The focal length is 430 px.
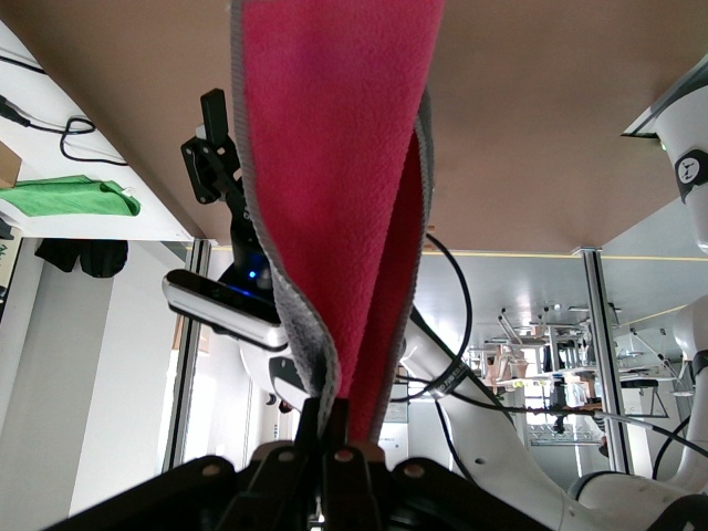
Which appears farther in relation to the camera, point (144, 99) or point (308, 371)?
point (144, 99)

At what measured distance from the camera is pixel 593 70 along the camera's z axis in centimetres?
60.6

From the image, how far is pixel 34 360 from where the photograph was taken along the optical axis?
229.7 cm

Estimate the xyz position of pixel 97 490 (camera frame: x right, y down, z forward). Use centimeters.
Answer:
(-141.2, 121.8, 231.1)

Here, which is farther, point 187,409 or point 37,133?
point 187,409

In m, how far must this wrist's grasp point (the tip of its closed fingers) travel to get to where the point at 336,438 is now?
0.035

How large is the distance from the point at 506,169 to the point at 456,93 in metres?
0.261

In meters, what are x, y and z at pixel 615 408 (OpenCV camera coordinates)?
(0.699, 0.383, 1.146)

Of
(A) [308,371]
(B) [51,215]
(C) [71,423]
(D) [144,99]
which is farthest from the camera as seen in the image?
(C) [71,423]

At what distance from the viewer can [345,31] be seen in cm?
16.3

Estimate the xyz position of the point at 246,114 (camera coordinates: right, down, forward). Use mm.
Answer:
(-44, -60, 168)

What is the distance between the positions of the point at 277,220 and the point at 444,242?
3.693 ft

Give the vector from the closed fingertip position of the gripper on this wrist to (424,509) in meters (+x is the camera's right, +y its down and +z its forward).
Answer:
(0.027, -0.003, -0.064)

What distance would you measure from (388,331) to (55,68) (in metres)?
0.711

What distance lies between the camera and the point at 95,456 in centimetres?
229.2

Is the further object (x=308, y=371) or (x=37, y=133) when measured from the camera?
(x=37, y=133)

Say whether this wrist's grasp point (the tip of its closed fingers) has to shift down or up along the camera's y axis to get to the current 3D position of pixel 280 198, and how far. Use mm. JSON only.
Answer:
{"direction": "up", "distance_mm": 86}

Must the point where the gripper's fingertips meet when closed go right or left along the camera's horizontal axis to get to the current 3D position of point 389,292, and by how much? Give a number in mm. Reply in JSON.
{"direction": "right", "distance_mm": 25}

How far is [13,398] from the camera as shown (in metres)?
2.238

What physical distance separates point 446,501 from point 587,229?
47.82 inches

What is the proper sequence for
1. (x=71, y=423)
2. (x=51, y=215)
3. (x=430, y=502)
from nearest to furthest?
(x=430, y=502)
(x=51, y=215)
(x=71, y=423)

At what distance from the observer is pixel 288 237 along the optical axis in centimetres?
16.5

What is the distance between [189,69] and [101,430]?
2402mm

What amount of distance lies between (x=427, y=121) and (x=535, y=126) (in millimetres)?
632

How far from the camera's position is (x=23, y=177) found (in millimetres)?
943

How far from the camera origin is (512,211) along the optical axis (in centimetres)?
104.7

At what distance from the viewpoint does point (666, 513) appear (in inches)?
16.87
